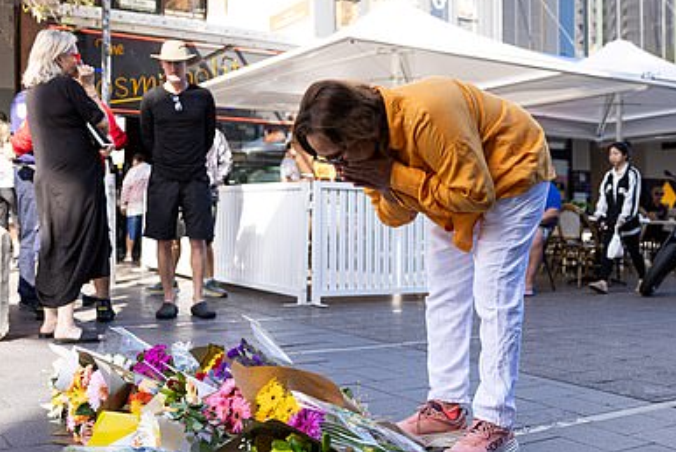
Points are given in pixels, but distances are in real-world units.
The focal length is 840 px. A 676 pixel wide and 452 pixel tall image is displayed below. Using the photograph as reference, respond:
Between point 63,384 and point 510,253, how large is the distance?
1852mm

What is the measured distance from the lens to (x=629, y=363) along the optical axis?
204 inches

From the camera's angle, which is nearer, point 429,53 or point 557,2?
point 429,53

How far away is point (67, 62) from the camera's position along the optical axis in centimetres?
550

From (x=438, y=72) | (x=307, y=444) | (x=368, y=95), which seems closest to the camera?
(x=307, y=444)

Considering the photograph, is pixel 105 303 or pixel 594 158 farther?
pixel 594 158

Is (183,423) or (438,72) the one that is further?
(438,72)

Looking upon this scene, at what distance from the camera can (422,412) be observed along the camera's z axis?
3317 millimetres

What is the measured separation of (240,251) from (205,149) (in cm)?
271

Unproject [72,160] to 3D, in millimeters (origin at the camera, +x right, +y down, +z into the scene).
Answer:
(-1730, -428, 5432)

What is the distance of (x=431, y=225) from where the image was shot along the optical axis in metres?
3.20

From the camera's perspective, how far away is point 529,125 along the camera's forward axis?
3.04 m

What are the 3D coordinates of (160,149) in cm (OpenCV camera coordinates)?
(-144, -62, 679)

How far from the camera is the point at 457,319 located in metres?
3.20

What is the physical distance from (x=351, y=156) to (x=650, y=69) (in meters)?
9.14

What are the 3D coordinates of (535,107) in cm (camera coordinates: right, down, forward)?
(290, -174, 1250)

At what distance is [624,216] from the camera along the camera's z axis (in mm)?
10031

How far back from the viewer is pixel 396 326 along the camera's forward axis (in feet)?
22.2

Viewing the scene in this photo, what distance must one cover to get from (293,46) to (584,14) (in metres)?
8.96

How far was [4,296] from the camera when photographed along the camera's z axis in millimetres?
5664

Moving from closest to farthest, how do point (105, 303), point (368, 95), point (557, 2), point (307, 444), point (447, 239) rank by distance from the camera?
point (307, 444) < point (368, 95) < point (447, 239) < point (105, 303) < point (557, 2)

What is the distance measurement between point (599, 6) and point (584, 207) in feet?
30.2

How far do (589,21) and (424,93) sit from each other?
65.8 ft
